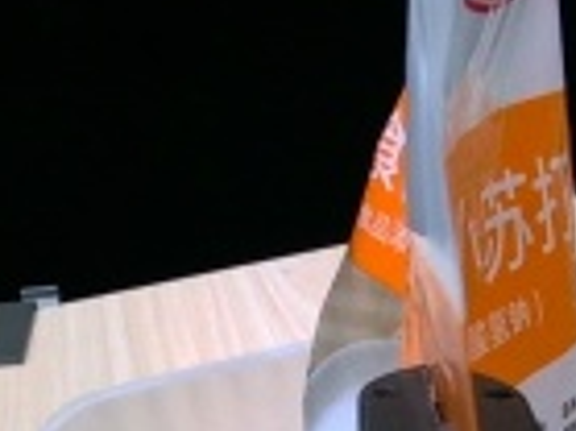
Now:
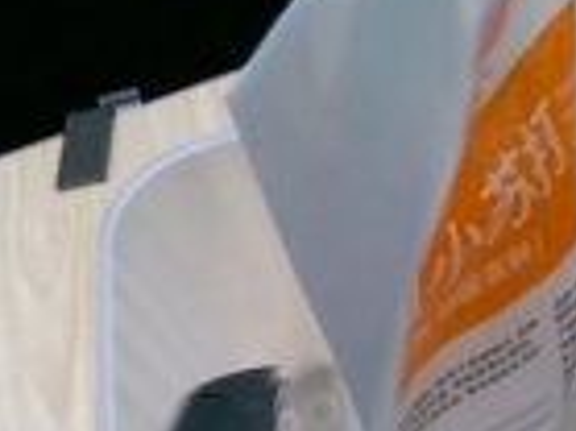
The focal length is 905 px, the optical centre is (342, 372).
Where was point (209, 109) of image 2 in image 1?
[118, 314]
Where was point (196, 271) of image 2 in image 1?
out of view
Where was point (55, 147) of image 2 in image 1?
out of view
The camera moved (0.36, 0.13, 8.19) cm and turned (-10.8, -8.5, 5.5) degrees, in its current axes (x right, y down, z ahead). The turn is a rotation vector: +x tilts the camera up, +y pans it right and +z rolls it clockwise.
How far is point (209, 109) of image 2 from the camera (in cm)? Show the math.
In image 1: (118, 314)
Lens distortion: small
Corrected for the turn = (118, 314) rotated by (10.8, 8.5, -5.5) degrees = (240, 158)
Shift in y = 158 - 109 = 49 px
Pixels from centre = 158 - 372 = -214 px
Depth = (focal length * move down - pixels from centre * move ahead) / shift = (905 * 0.13 - (-214) * 8.19) / 49 = (117.65 - (-1752.66)) / 49 = 1870.31 / 49 = 38.2 cm
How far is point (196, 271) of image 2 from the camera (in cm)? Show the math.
In image 1: out of view, so can't triangulate
Depth by eye: about 22.8 cm
